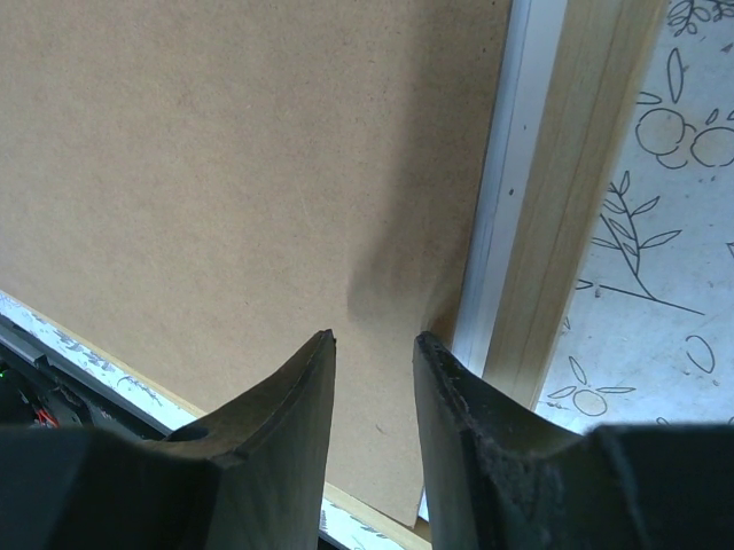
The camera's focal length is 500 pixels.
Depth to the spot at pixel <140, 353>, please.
25.2 cm

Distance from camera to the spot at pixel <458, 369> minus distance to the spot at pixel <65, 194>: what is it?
-11.4 cm

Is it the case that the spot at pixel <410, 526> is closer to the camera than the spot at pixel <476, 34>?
nope

